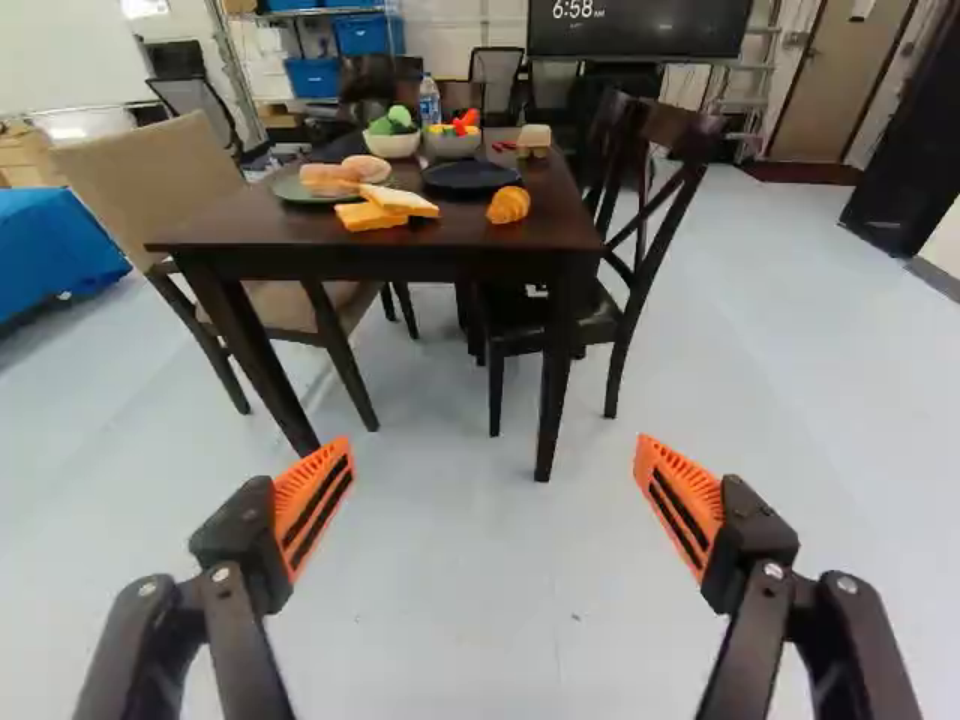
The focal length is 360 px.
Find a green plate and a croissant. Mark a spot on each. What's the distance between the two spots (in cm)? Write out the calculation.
Green plate: pixel (288, 192), depth: about 73.6 cm
Croissant: pixel (507, 204), depth: about 64.5 cm
Offset across the image: about 45.8 cm
Depth offset = 73.6 - 64.5 = 9.1 cm
Distance = sqrt(offset across the image^2 + depth offset^2) = sqrt(45.8^2 + 9.1^2) = 46.7 cm
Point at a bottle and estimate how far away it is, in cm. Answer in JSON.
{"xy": [429, 101], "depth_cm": 99.2}
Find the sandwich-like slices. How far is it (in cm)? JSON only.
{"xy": [371, 218], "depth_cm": 61.3}
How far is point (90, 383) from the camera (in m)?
1.325
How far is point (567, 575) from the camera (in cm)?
86.2
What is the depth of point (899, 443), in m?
1.143
